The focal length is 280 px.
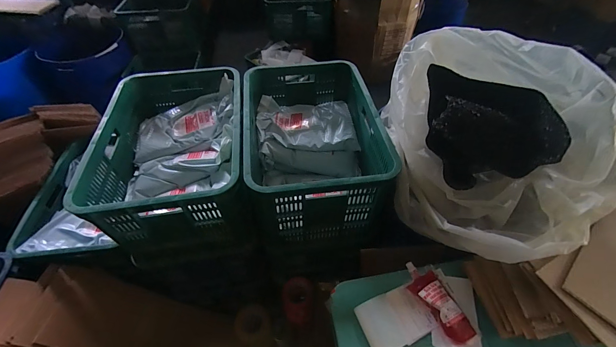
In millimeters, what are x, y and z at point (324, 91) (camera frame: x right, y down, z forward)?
(60, -298, 1028)

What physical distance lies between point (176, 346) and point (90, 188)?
61.6 cm

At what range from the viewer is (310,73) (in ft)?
3.222

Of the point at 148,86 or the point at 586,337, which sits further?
the point at 148,86

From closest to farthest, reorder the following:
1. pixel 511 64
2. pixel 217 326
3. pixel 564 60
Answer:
pixel 564 60 < pixel 511 64 < pixel 217 326

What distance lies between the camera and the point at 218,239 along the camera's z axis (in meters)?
0.778

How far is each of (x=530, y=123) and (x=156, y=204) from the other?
32.50 inches

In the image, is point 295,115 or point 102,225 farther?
point 295,115

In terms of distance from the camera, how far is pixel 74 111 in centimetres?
115.1

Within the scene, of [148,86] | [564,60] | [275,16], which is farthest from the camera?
[275,16]

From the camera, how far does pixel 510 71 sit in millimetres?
655

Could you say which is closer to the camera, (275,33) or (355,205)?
(355,205)

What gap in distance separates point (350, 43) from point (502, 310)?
2.095 metres

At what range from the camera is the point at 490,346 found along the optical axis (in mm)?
590

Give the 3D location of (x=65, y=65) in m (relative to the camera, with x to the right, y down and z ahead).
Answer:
(-1.612, -0.721, 1.874)

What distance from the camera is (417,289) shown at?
648 millimetres

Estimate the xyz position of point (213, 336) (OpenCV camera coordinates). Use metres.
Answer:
(-0.339, 0.582, 1.005)

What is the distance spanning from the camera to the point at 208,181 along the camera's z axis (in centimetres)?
79.9

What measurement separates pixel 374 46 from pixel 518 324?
2017 mm

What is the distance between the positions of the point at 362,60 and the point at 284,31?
0.666m

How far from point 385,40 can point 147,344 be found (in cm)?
225.0

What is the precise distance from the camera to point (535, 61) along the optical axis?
0.621m

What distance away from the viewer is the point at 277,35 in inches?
88.31
